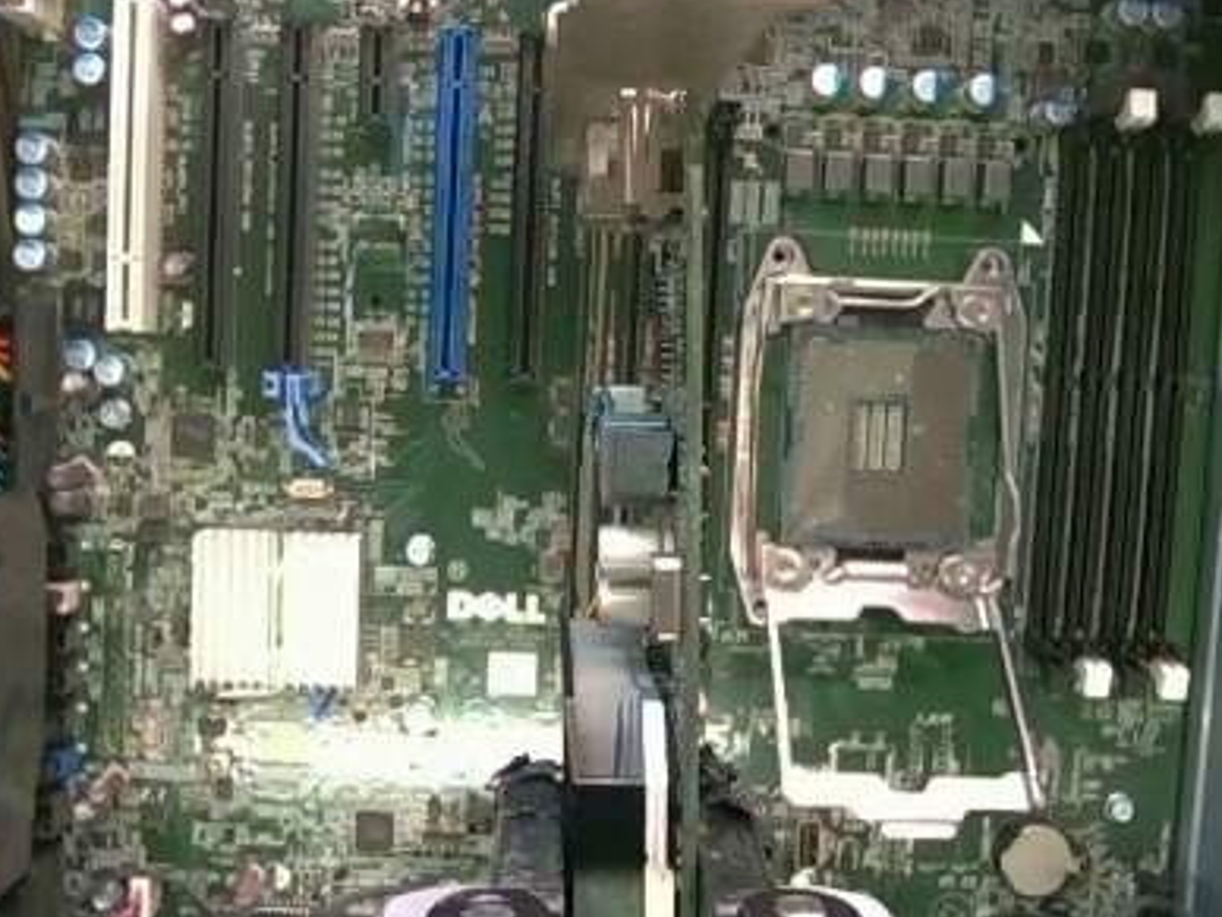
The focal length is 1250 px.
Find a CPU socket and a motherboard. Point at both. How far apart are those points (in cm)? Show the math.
CPU socket: pixel (880, 496), depth ≈ 33.2 cm
Motherboard: pixel (360, 345), depth ≈ 32.7 cm
Difference across the image ≈ 14.4 cm
Depth difference = 33.2 - 32.7 = 0.5 cm
Distance = √(difference across the image² + depth difference²) = √(14.4² + 0.5²) = 14.4 cm
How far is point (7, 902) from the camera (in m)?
0.309
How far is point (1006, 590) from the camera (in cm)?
33.4
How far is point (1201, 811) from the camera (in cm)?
33.3
